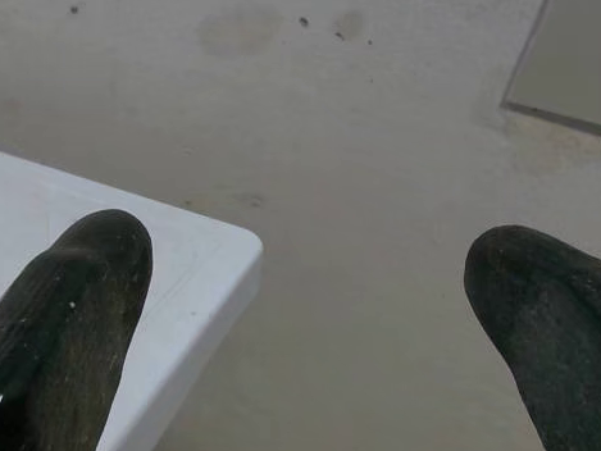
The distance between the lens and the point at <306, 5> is 43 cm.
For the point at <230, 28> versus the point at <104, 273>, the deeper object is the point at <230, 28>.
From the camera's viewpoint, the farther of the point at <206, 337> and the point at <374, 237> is the point at <374, 237>.
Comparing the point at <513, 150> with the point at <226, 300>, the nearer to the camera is the point at <226, 300>.
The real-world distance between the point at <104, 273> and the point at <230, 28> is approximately 42 cm.
